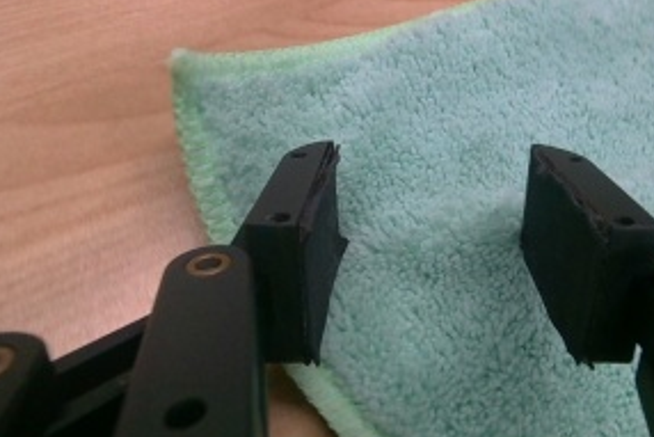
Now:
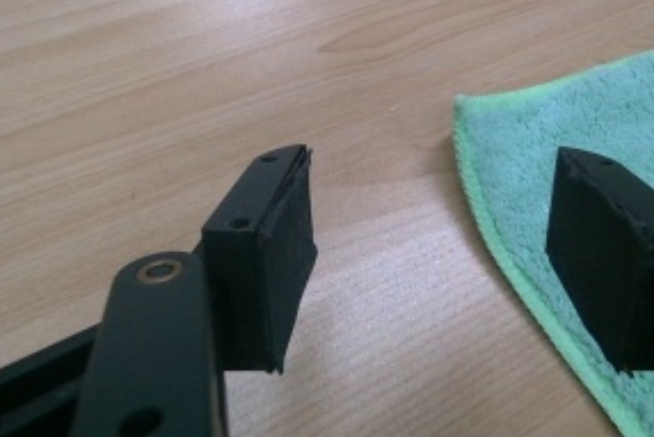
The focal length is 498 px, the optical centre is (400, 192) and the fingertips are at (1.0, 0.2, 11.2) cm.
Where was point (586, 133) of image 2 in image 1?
[413, 110]
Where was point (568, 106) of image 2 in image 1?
[387, 69]
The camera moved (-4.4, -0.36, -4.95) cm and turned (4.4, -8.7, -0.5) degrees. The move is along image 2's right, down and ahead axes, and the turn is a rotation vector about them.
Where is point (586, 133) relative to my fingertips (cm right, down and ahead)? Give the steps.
Same point in image 1: (413, 110)
Lens distortion: small
Corrected for the turn = (413, 110) rotated by (-4.4, 8.7, 0.5) degrees = (490, 148)
Disparity in x = 490 − 586 = -96 px
Pixels from centre = 490 − 400 = 90 px
Depth = (focal length × move right − pixels from centre × move ahead) / disparity = (498 × (-4.4) − 90 × (-4.95)) / (-96) = (-2191.2 − (-445.5)) / (-96) = -1745.7 / (-96) = 18.2 cm
Right of the camera = (x − centre x) × depth / focal length = (586 − 400) × 18.2 / 498 = 6.8 cm
Down from the camera = (y − centre y) × depth / focal length = (133 − 192) × 18.2 / 498 = -2.2 cm
Offset = (right, down, depth) − fingertips = (6.8, -2.2, 18.2) − (1.0, 0.2, 11.2) = (5.8, -2.4, 7.0) cm
Between the fingers? no
